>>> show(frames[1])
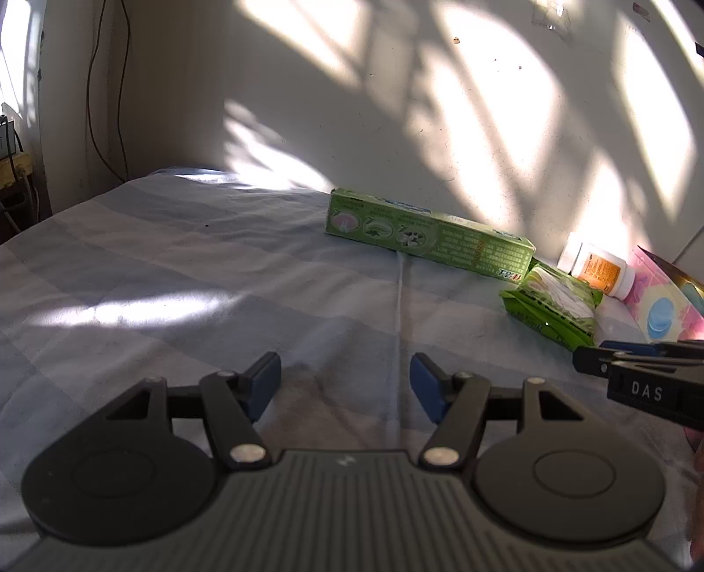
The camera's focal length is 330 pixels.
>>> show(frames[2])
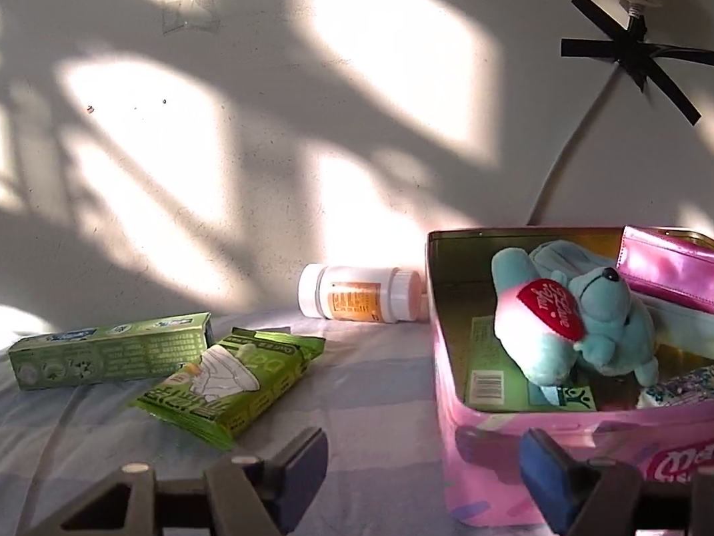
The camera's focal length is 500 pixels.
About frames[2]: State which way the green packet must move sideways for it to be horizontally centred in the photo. right
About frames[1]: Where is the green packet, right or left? right
